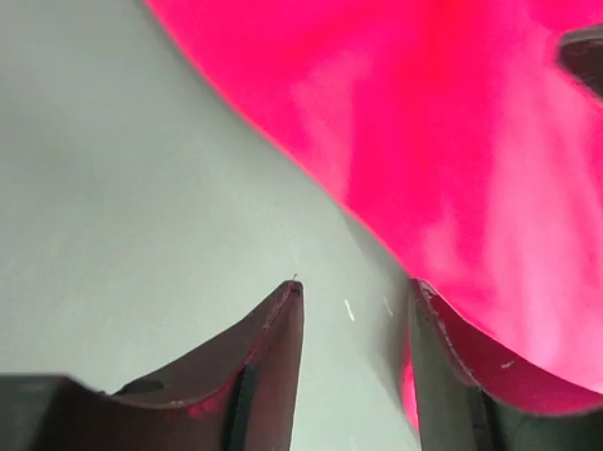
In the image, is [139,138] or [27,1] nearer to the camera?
[27,1]

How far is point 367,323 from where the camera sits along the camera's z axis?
0.269 meters

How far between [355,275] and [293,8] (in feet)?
0.425

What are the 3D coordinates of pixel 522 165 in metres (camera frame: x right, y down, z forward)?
(0.111, -0.030, 0.242)

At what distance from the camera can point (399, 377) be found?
0.289 metres

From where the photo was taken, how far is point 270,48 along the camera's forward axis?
7.86 inches

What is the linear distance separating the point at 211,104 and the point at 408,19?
0.089 meters

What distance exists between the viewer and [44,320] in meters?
0.223

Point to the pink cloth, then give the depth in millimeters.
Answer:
(473, 138), 231 millimeters

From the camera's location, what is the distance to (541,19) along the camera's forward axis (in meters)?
0.220

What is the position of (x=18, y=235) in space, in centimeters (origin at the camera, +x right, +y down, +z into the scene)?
(-11.1, 0.4, 20.8)

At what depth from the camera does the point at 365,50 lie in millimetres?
207

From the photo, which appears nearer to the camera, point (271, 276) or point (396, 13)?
point (396, 13)

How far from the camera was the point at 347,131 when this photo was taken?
218 millimetres

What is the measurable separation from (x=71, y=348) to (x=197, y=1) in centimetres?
15.6

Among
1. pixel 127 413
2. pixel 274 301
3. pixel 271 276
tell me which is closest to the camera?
pixel 127 413

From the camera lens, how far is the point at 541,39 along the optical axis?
0.223 m
